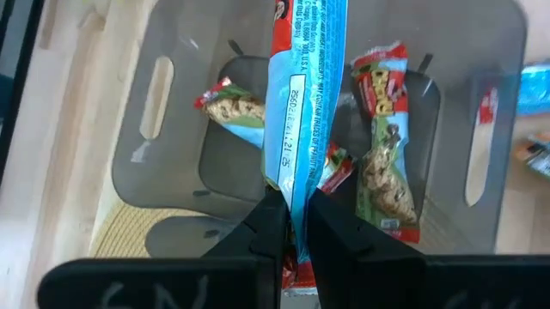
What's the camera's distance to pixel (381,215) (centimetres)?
That's 17.5 cm.

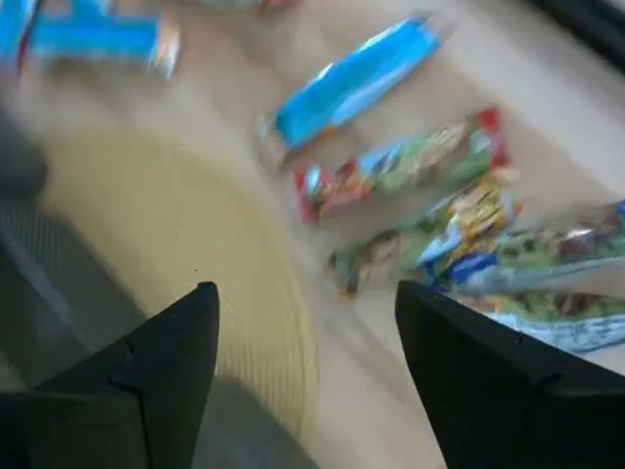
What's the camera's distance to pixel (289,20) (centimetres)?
That's 29.8 cm.

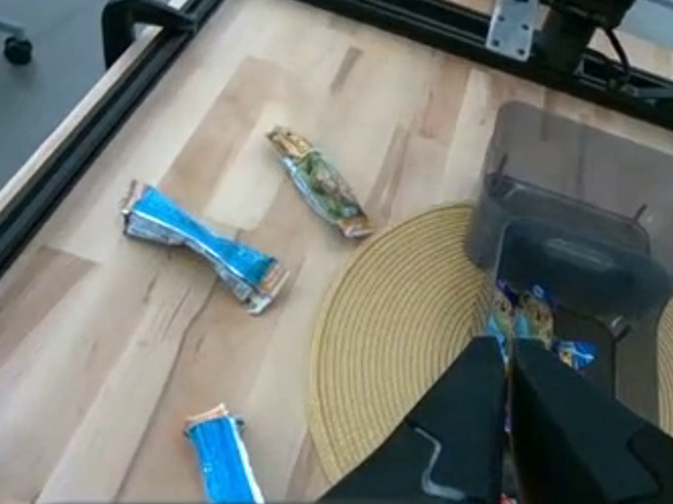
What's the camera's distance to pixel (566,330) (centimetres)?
That's 49.9 cm.

